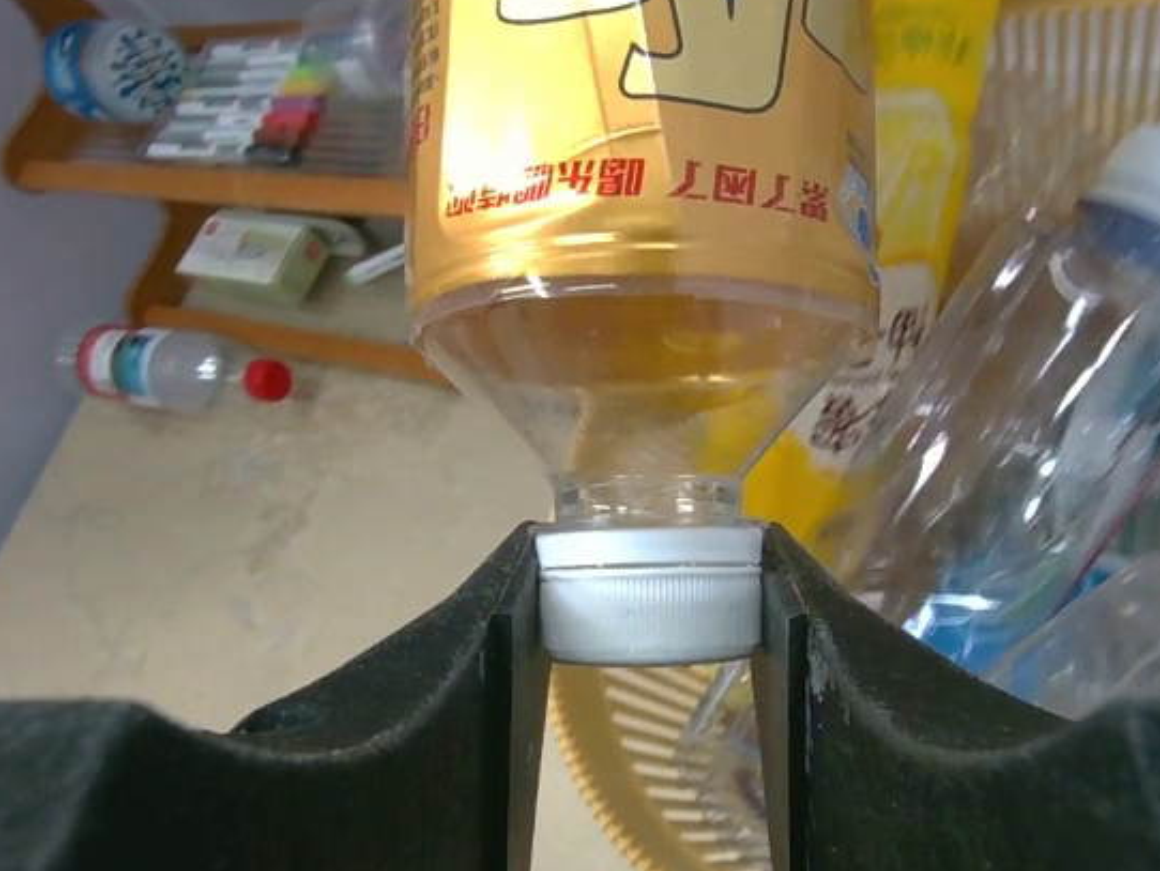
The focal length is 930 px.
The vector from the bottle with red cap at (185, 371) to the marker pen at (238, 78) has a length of 0.224m.
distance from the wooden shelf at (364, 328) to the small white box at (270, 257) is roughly 0.090m
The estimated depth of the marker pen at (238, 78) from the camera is 0.594m.
